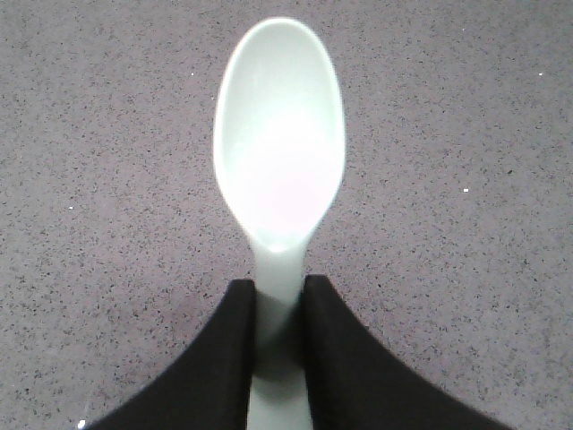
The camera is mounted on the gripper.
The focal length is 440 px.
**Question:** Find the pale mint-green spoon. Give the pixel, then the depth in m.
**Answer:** (x=278, y=153), 0.111 metres

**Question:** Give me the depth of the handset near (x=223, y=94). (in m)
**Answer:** The camera can't see the handset from here.

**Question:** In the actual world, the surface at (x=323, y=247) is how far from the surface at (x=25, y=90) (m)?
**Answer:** approx. 0.335 metres

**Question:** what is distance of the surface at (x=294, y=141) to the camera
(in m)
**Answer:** approx. 0.111 metres

